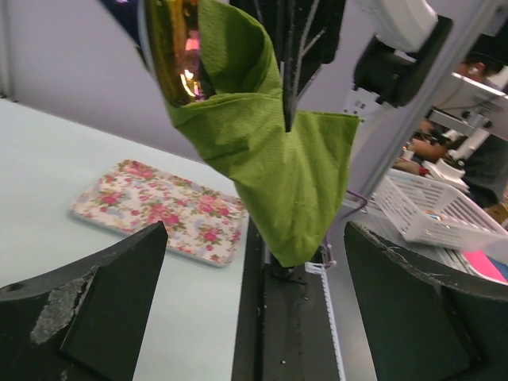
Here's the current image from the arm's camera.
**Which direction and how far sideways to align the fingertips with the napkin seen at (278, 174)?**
0.5 in right

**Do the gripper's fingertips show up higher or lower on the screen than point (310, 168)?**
Lower

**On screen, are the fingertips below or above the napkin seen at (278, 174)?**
Below

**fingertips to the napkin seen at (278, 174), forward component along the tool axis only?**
Approx. 1.0 in

